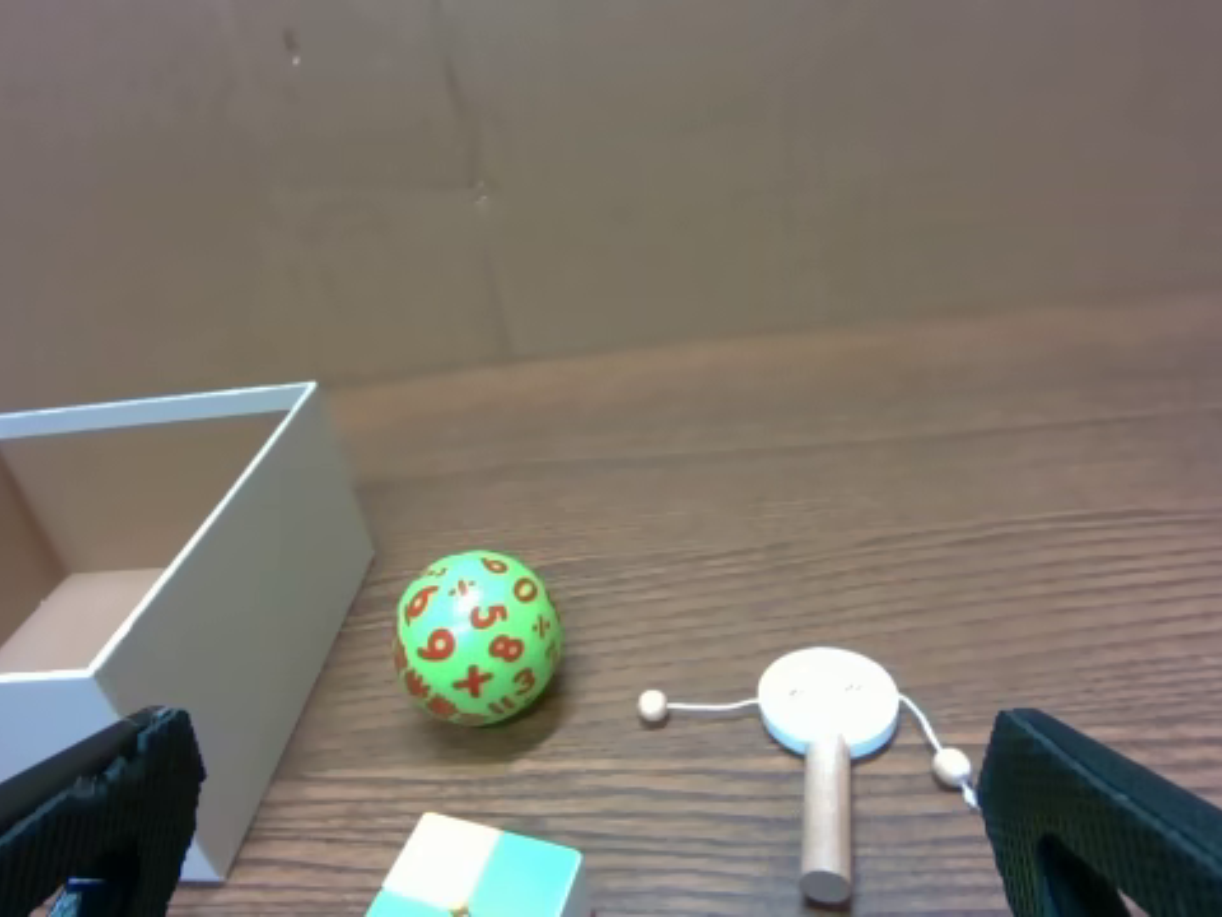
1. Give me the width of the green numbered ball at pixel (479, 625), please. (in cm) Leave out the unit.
6.2
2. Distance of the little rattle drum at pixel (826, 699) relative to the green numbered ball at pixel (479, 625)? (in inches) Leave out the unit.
5.1
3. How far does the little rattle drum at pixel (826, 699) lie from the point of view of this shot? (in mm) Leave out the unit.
304
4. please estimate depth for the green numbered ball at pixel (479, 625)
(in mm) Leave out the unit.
297
